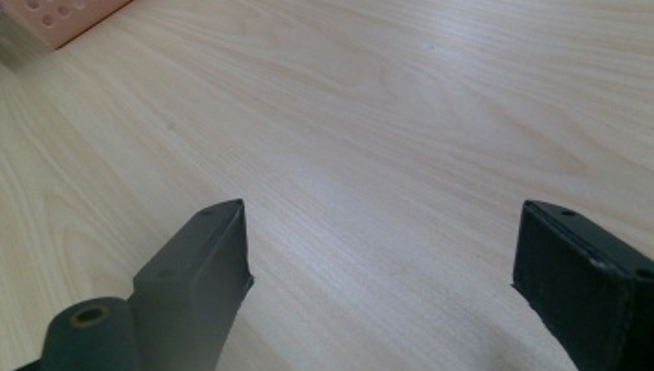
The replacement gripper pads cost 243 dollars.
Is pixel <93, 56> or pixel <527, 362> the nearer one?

Pretty sure it's pixel <527, 362>.

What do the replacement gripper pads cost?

243 dollars

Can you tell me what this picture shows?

Two dark gripper fingers reach over a pale wooden surface, with part of a pinkish object with holes in it at the top left corner.

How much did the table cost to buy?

The photo can't tell me that.

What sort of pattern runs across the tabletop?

Light wood grain

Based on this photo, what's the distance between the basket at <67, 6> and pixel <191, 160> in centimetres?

It's about 24.7 cm.

